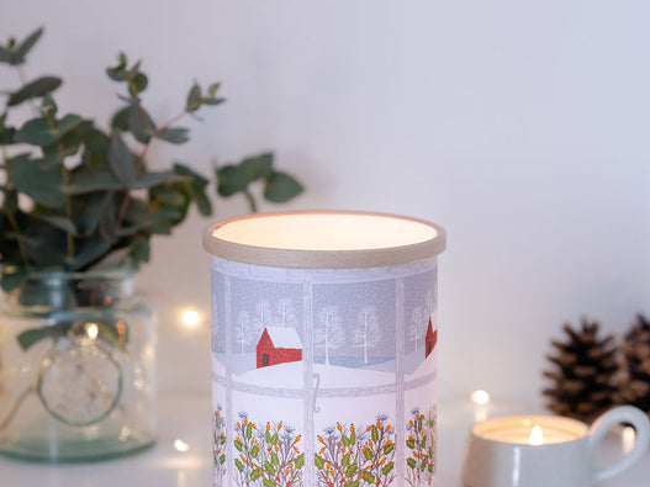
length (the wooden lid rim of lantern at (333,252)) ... 98 millimetres.
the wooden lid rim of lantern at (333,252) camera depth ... 626 millimetres.
